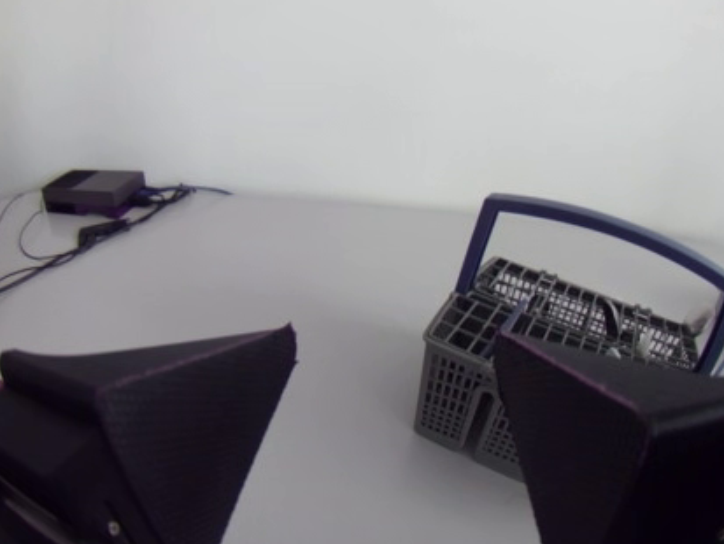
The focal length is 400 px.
(1) Guess how far the basket at pixel (574, 329) is from the lens.
A: 9.4 cm B: 13.6 cm C: 28.4 cm D: 19.7 cm
Solution: C: 28.4 cm
(2) Guess how far point (561, 365) is from the lens.
A: 1.5 cm B: 3.1 cm C: 6.5 cm
Solution: C: 6.5 cm
(3) Guess how far point (542, 441) is from the lens.
A: 3.5 cm B: 1.8 cm C: 0.9 cm D: 7.0 cm
Solution: D: 7.0 cm
(4) Guess how far point (179, 193) is from the lens.
A: 74.6 cm B: 125.1 cm
Solution: A: 74.6 cm
(5) Guess how far point (205, 423) is from the lens.
A: 7.1 cm B: 15.2 cm
Solution: A: 7.1 cm
